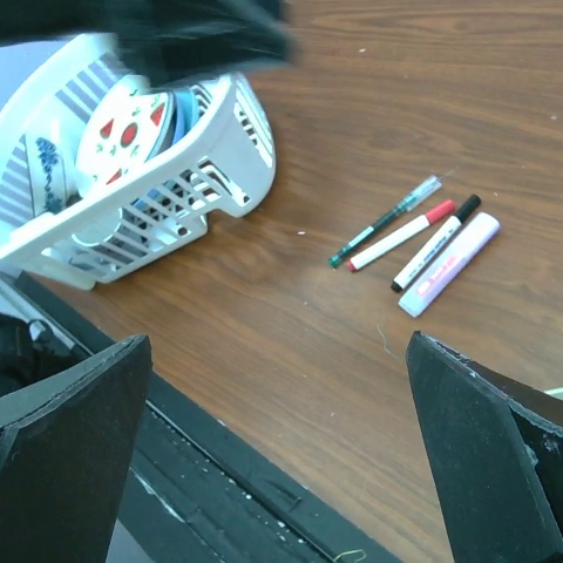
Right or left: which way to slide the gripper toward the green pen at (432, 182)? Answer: Right
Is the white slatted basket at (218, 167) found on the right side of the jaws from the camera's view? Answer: No
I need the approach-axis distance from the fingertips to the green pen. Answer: ~12.4 inches
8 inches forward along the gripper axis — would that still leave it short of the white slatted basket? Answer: Yes
